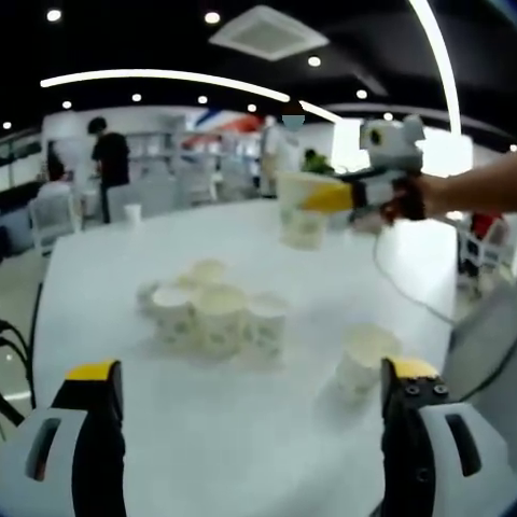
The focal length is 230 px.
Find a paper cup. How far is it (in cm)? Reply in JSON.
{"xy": [220, 304], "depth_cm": 28.6}
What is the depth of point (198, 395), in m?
0.24
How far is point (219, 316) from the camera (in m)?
0.27
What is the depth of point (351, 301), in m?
0.43
